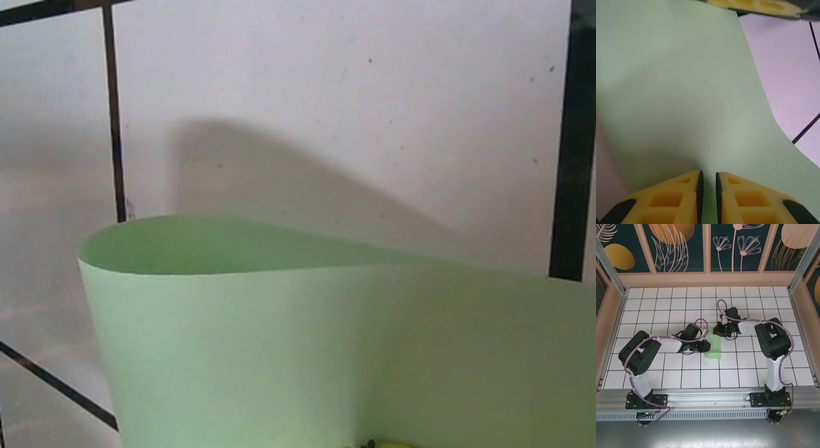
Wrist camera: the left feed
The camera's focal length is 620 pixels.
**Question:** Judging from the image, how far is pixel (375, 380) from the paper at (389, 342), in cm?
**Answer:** The distance is about 0.6 centimeters.

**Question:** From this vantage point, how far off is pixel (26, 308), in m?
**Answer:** Its depth is about 0.189 meters.

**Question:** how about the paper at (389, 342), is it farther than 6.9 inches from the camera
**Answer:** nope

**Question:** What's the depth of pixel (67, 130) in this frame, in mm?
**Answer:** 152 millimeters from the camera.

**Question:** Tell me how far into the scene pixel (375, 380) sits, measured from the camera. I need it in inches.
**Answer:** Around 3.4 inches.

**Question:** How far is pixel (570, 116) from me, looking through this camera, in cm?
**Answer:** Roughly 6.5 centimeters from the viewpoint.

